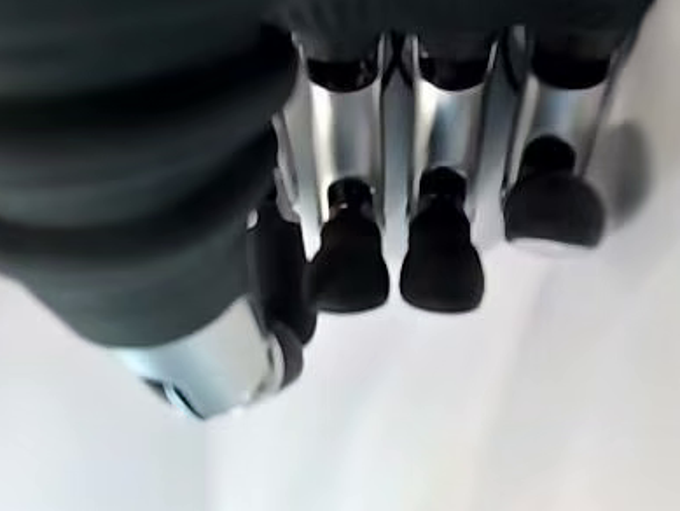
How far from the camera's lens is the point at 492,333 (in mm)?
133

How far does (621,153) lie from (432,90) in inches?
1.36

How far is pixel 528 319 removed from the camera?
4.84 inches

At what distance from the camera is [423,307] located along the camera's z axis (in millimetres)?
100

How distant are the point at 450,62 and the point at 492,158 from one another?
0.025 meters

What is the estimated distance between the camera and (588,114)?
8.8cm

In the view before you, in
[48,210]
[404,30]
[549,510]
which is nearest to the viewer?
[48,210]

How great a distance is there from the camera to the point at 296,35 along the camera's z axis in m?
0.084

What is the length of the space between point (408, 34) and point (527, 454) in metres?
0.096

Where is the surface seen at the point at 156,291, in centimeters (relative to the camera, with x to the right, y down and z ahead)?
(-2.2, 0.4, 6.7)

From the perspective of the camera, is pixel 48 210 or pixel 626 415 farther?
pixel 626 415

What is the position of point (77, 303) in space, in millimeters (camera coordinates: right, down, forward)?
(-31, 6, 67)

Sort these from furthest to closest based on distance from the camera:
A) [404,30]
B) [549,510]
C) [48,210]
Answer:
[549,510]
[404,30]
[48,210]

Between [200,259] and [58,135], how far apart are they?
0.067 feet

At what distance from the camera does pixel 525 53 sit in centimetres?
8.8

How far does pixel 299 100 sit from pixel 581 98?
4.6 cm

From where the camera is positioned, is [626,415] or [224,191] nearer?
[224,191]

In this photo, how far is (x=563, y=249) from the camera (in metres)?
0.089

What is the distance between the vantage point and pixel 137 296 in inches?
2.64

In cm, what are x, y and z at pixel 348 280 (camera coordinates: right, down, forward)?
(0.2, 0.5, 10.4)

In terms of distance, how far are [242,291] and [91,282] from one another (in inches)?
0.77

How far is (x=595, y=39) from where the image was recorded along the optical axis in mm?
84

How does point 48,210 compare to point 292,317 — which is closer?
point 48,210
